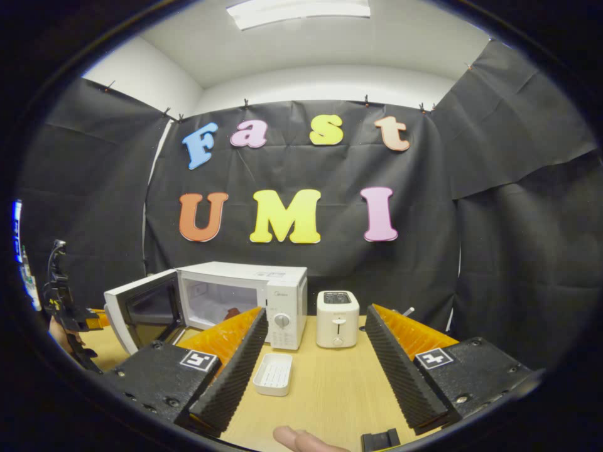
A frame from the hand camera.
Prompt: I want to know how far the white toaster at x=336, y=311 is from the camera. I need it in mm.
Response: 512 mm.

Prompt: Work out how far the empty white tray at x=273, y=374 is from the camera's viewpoint. I need it in mm.
Response: 336 mm.

Prompt: Which is more close to camera, the spot at x=206, y=333 or the spot at x=328, y=119?
Response: The spot at x=206, y=333.

